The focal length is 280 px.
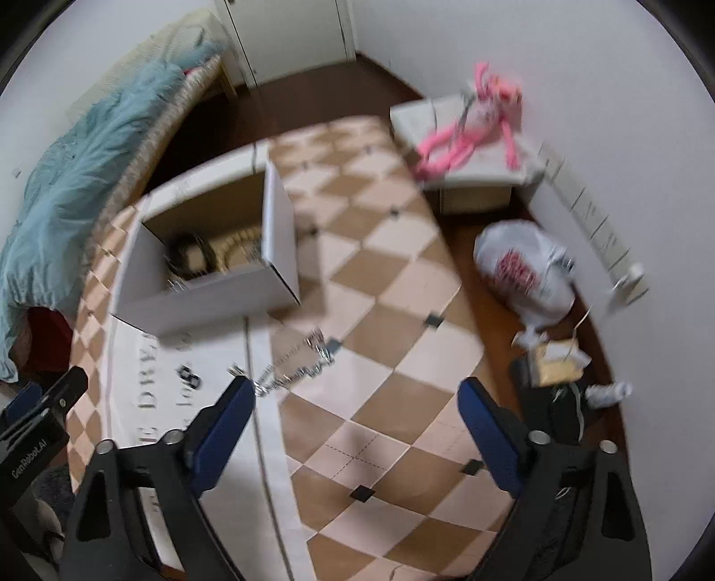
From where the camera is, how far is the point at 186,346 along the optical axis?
0.238 metres

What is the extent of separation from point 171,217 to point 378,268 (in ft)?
0.771

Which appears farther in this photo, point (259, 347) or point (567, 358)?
point (567, 358)

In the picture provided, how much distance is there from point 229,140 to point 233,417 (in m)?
1.648

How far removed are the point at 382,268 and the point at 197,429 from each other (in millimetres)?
201

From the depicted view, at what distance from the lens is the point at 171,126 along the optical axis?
0.708 m

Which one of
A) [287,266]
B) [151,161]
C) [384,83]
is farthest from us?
[384,83]

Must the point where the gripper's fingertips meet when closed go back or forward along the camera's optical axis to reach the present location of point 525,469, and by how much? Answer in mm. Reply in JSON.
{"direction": "back", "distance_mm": 73}

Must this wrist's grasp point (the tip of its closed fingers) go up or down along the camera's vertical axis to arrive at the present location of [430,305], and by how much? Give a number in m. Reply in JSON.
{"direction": "up", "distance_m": 0.035}

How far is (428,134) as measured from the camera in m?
0.703

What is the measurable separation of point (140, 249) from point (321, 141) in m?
0.278

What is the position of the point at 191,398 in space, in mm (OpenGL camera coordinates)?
(-154, -89, -215)

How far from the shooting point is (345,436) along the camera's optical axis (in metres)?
0.190

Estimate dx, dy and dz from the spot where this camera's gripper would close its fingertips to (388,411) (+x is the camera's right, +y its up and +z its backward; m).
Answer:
(0.023, -0.043, -0.064)

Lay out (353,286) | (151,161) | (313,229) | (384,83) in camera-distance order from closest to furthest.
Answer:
(353,286) → (313,229) → (151,161) → (384,83)

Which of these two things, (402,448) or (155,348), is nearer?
(402,448)

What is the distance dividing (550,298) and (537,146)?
16.14 inches

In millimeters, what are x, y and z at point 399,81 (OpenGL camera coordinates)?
(258, 1297, -1200)

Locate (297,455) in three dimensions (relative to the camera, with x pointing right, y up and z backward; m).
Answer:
(-0.044, -0.116, -0.187)

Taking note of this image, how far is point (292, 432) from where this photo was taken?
195 millimetres

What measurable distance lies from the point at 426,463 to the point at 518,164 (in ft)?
2.486

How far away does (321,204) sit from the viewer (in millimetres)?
287

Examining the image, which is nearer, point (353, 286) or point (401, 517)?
point (401, 517)

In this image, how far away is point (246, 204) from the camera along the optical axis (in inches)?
10.38

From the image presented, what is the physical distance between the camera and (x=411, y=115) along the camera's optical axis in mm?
744

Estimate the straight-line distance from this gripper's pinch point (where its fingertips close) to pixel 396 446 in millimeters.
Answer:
90

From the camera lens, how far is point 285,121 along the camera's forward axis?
1227mm
